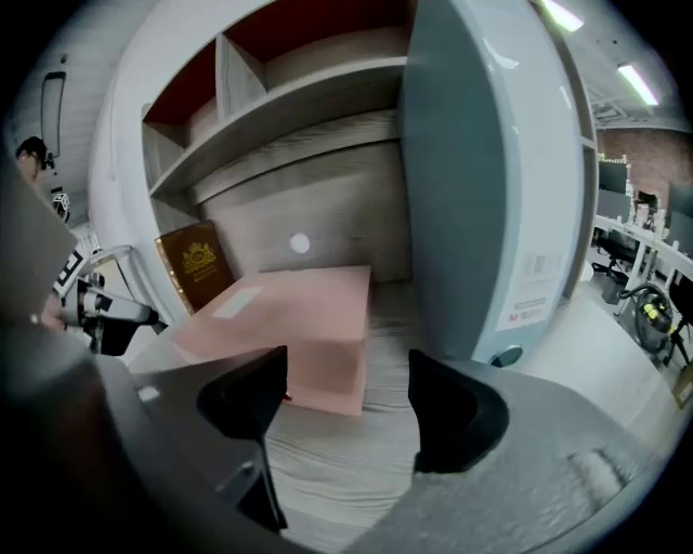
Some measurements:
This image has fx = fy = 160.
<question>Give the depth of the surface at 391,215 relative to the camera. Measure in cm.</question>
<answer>30 cm</answer>
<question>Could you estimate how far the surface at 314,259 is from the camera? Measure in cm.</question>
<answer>37 cm</answer>
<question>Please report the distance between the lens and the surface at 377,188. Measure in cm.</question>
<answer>28 cm</answer>
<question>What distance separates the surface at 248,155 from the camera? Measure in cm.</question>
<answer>27 cm</answer>
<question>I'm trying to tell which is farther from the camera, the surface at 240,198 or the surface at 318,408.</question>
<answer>the surface at 240,198</answer>
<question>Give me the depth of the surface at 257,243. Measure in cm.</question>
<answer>38 cm</answer>
